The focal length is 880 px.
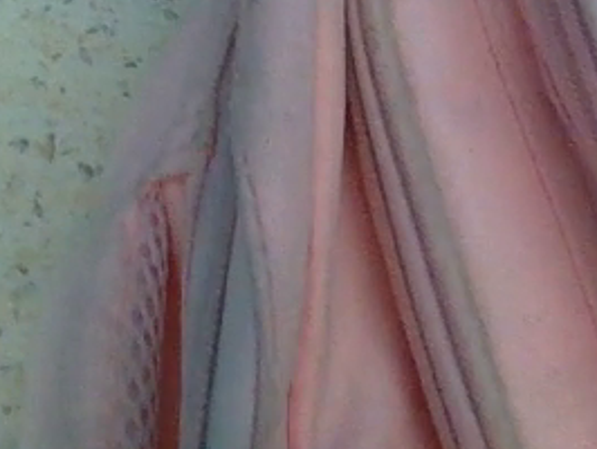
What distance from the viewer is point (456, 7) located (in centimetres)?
15.5

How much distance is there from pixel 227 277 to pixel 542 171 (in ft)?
0.186

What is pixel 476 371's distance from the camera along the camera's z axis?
5.23 inches

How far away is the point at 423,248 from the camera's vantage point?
140 mm

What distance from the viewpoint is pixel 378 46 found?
148mm

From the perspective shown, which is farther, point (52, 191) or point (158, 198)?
point (52, 191)

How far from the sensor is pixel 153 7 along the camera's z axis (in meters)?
0.202

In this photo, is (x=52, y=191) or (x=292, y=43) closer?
(x=292, y=43)

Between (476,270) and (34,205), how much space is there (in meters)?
0.095

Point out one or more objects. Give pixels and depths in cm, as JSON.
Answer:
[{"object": "bag", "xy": [479, 205], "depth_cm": 14.1}]

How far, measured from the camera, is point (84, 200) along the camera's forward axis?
185 millimetres

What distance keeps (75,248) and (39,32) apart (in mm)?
50

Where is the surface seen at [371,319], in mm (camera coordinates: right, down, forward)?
(12, 16, 142)

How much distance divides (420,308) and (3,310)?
86 mm

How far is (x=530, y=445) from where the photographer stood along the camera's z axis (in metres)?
0.133

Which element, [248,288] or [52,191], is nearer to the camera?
[248,288]

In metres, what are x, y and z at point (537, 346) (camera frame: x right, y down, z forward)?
(0.038, 0.019, 0.137)

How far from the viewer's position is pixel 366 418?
0.138 meters
